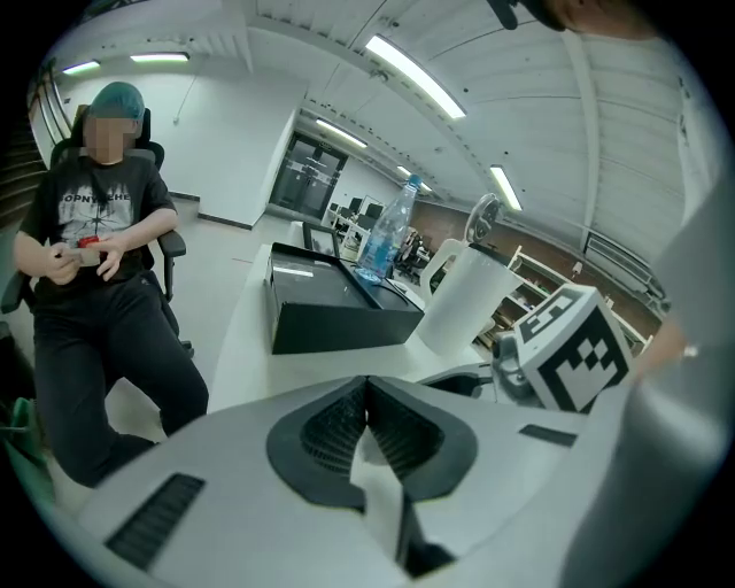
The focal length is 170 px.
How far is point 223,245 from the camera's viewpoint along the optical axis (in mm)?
1900

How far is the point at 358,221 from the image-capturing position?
133.11 inches

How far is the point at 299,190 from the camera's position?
14.111 ft

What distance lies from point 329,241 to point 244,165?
3.21 metres

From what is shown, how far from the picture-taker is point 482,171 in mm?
2515

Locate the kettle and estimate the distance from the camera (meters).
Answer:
[465, 300], 0.328 meters

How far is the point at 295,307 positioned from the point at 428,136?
3.81 meters

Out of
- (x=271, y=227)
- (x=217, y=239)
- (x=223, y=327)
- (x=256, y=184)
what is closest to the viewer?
(x=223, y=327)

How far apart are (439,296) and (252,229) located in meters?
3.58

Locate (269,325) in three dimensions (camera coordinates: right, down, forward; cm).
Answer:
(-13.2, 4.4, 21.8)

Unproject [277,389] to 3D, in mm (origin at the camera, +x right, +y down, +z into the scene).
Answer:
(-93, 101, 156)

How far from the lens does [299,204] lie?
451.4 centimetres

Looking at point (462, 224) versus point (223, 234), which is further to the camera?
point (462, 224)

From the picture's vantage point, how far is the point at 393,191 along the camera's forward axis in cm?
476.6

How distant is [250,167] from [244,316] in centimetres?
340.7

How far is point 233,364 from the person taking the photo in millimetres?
153

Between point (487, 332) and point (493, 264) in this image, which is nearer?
point (493, 264)

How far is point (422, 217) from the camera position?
524.0cm
